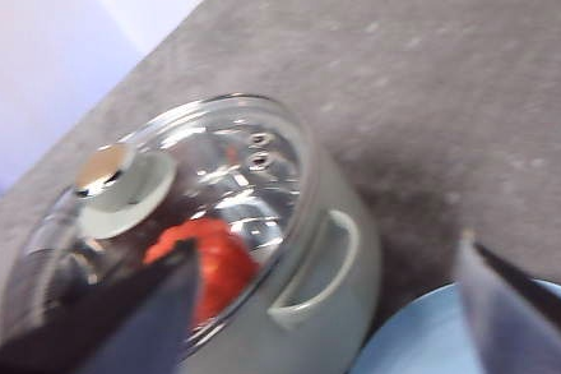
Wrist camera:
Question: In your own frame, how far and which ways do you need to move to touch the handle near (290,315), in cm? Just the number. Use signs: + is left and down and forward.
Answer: (+2.1, +13.0, +14.3)

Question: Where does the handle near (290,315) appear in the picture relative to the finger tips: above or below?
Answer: below

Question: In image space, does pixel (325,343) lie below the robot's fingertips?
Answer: yes

